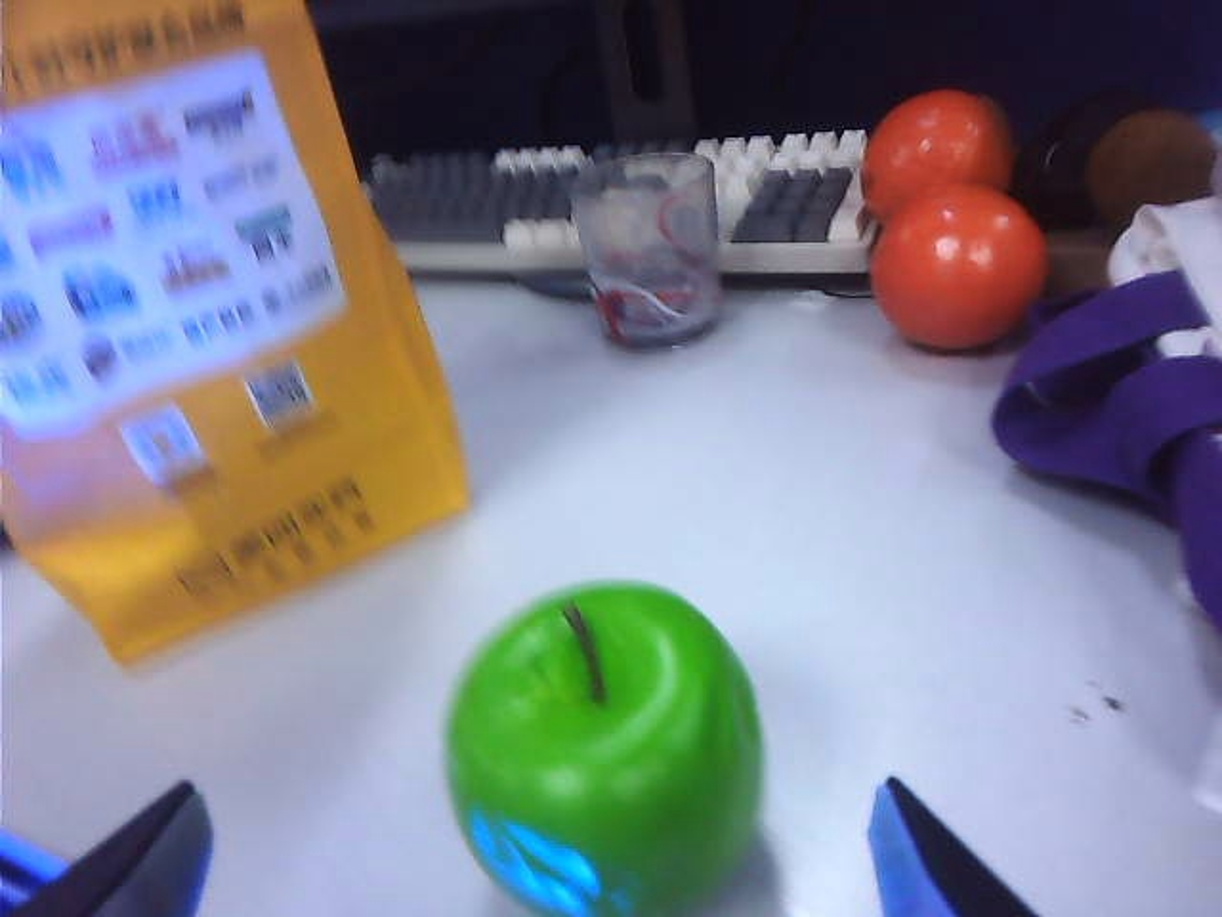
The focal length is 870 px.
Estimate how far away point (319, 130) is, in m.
0.275
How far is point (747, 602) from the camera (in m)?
0.315
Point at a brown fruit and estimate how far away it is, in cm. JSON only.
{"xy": [1152, 163], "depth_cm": 38.9}
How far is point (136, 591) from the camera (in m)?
0.325
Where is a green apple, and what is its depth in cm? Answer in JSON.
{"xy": [602, 746], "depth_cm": 18.5}
